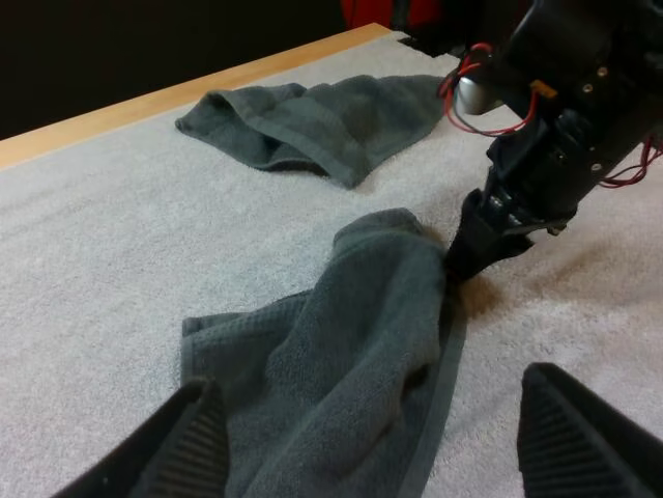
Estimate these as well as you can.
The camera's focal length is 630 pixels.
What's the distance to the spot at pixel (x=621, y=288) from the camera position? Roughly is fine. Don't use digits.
Twenty inches
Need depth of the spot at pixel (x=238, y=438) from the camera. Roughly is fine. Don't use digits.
Sixteen inches
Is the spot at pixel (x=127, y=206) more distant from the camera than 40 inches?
No
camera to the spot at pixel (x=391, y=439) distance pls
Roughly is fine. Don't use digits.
Sixteen inches
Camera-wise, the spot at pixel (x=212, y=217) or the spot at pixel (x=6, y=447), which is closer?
The spot at pixel (x=6, y=447)
